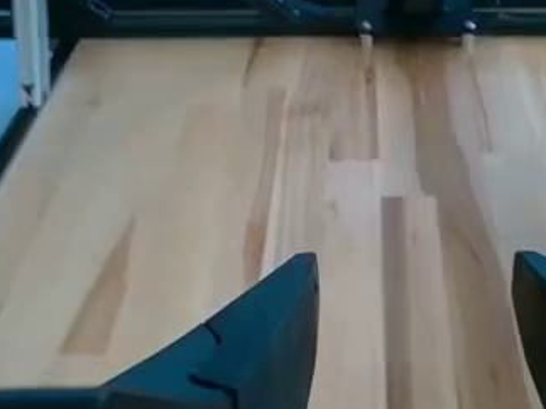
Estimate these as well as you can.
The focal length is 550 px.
distance camera to the surface at (27, 17)	0.55 meters.
dist the surface at (27, 17) to the surface at (349, 283)	0.40 meters.
farthest of the surface at (311, 132) and the surface at (349, 283)	The surface at (311, 132).
the surface at (232, 19) vs the surface at (447, 110) nearer	The surface at (447, 110).
